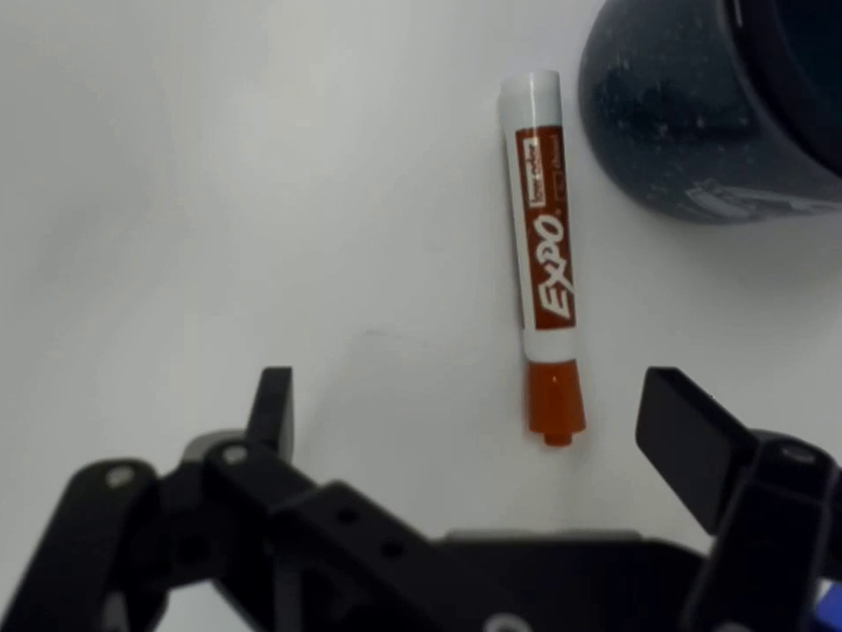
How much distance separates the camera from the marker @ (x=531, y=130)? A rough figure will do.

21 cm

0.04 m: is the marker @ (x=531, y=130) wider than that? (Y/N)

N

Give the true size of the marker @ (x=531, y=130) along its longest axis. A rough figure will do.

12 cm

